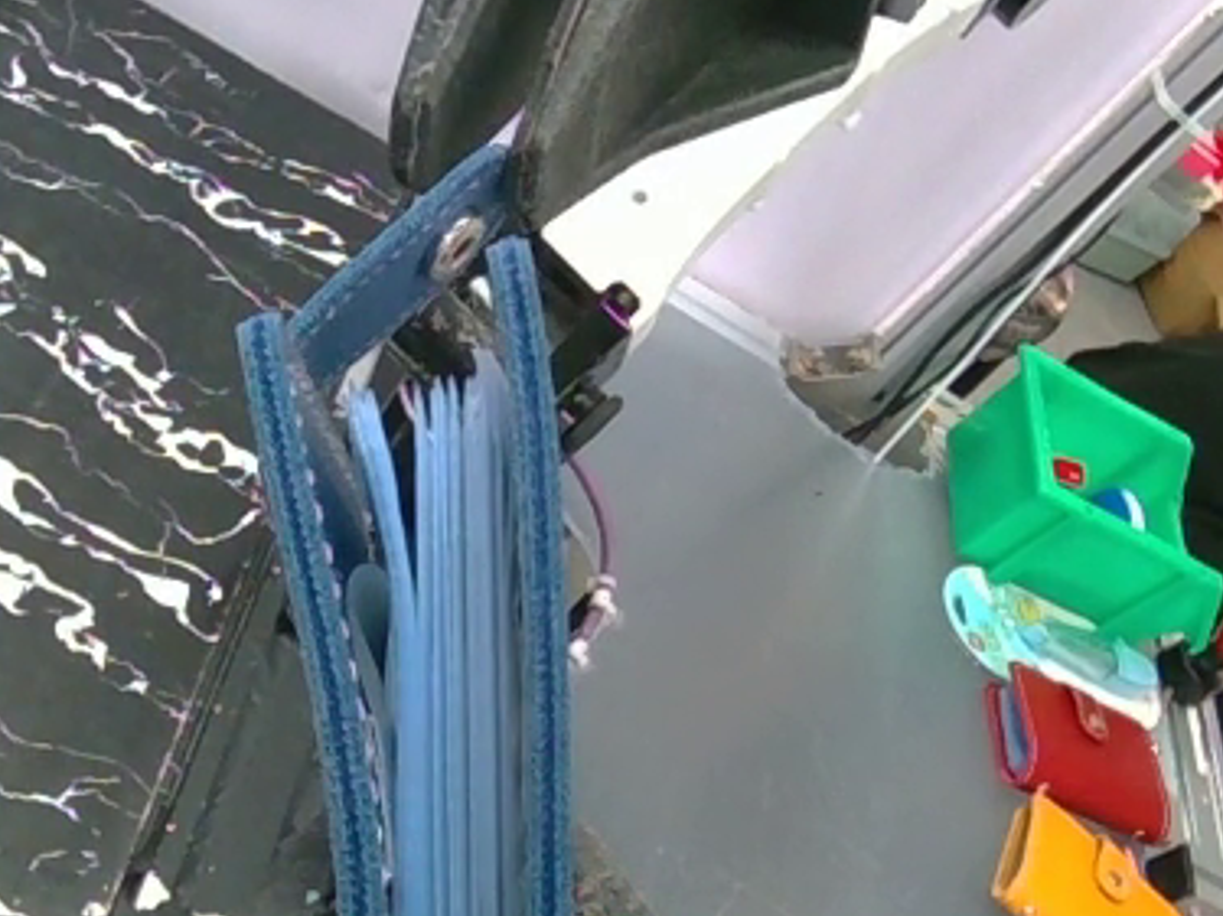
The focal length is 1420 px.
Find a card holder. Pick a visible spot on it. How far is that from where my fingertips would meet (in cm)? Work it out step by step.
Where the fingertips would meet: at (457, 807), depth ≈ 14.9 cm
Card holder: at (422, 562), depth ≈ 10.4 cm
Ahead = object depth − fingertip depth = 10.4 − 14.9 = -4.5 cm
Right of the fingertips ≈ -0.2 cm
Down from the fingertips ≈ -2.3 cm
Total distance = √(ahead² + right² + down²) = √((-4.5)² + (-0.2)² + (-2.3)²) = 5.1 cm
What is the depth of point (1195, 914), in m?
0.75
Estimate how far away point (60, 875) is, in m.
0.47
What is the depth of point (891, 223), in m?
0.80
